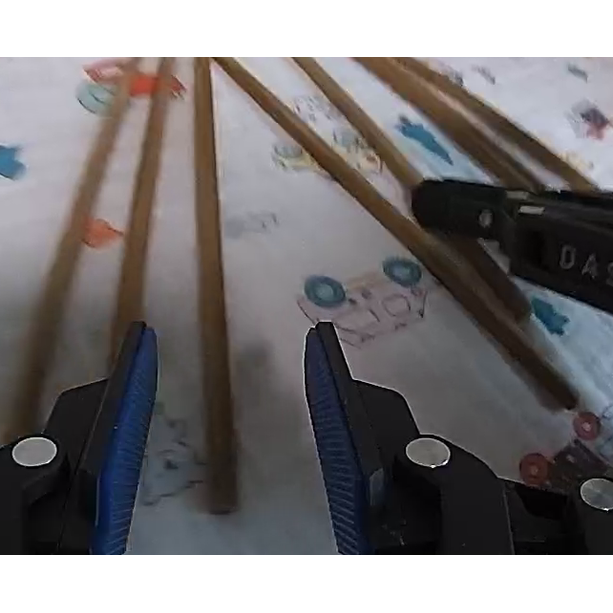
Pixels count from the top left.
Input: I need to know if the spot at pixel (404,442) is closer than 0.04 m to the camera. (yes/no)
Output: no
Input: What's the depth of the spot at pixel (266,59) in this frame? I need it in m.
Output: 0.260
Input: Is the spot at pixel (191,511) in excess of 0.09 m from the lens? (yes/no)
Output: yes
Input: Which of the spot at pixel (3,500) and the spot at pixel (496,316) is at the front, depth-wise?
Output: spot at pixel (3,500)
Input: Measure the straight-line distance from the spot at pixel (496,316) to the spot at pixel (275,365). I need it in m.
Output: 0.086
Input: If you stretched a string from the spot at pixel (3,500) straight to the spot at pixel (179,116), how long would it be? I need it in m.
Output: 0.182
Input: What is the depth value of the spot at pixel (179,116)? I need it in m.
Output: 0.218
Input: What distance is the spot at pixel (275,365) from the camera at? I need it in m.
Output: 0.171
